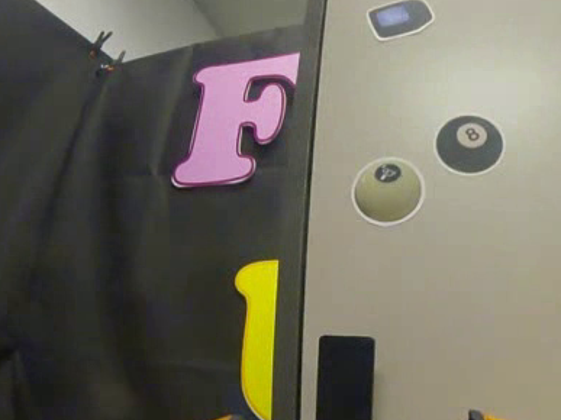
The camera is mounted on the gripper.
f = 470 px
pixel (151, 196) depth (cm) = 94.4
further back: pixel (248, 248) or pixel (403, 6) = pixel (248, 248)
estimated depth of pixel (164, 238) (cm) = 89.2
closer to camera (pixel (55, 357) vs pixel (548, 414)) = pixel (548, 414)
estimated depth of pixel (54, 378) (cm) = 88.7
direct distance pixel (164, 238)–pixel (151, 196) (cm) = 11.4
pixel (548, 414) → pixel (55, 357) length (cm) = 97.5
